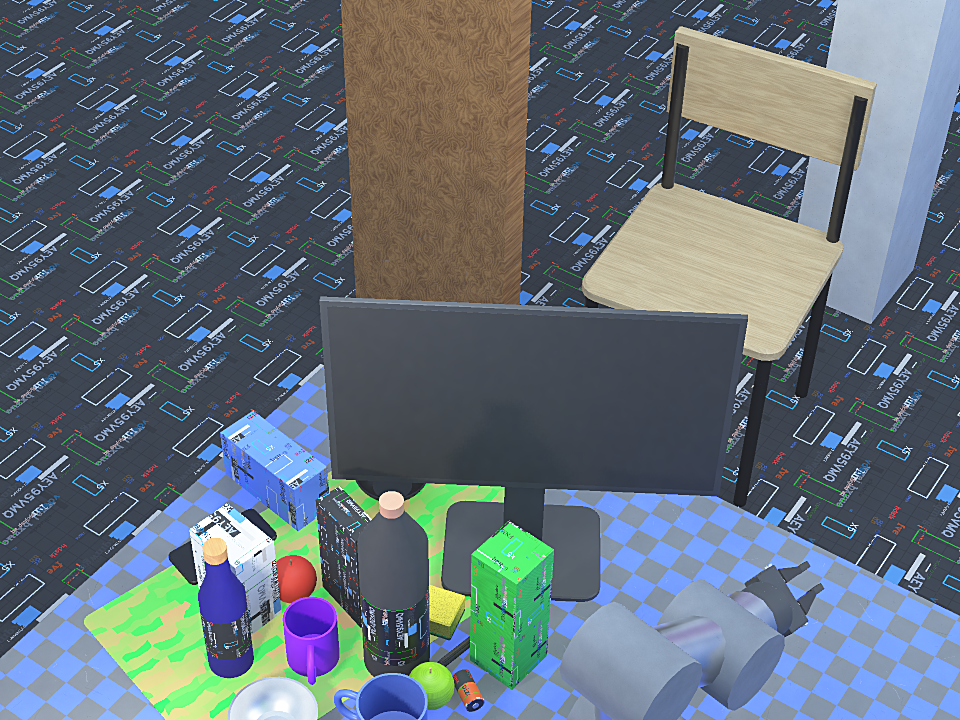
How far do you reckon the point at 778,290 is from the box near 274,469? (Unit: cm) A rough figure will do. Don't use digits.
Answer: one hundred forty-three centimetres
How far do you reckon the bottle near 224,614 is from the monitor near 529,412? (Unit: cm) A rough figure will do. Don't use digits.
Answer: forty-six centimetres
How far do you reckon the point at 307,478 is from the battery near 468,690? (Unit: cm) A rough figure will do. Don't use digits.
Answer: thirty-nine centimetres
